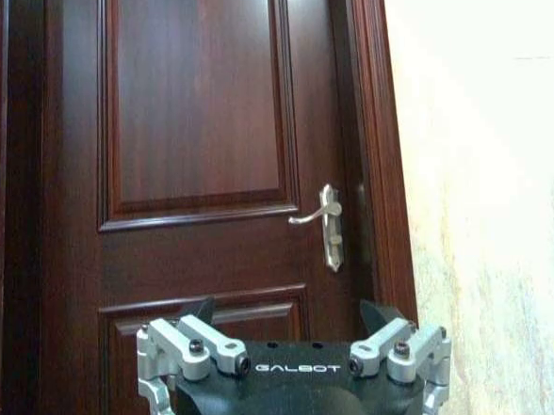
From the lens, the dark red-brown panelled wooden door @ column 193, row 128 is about twenty-eight inches away.
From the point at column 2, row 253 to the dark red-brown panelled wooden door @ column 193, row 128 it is sixteen inches.
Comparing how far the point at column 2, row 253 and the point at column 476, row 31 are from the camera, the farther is the point at column 476, row 31.
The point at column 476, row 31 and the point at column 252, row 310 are twenty-seven inches apart.
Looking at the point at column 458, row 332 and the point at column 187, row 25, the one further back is the point at column 187, row 25.
